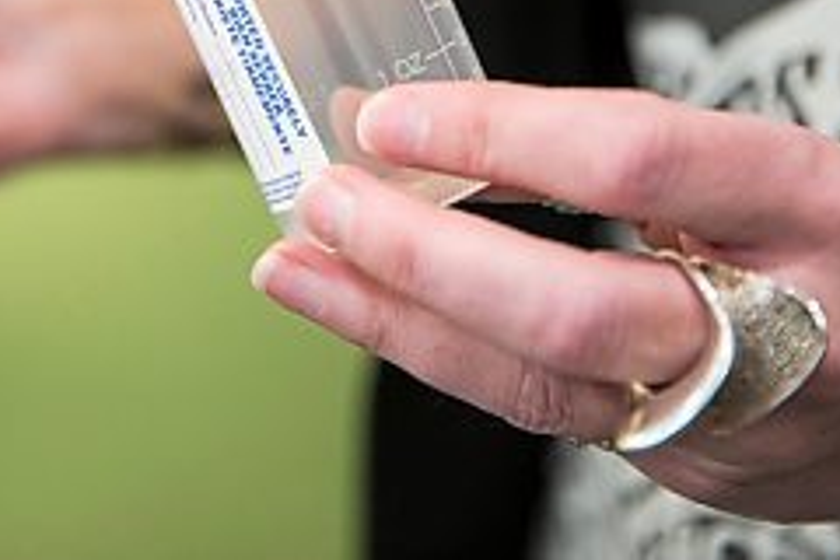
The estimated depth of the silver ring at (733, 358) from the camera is 43.8 centimetres.
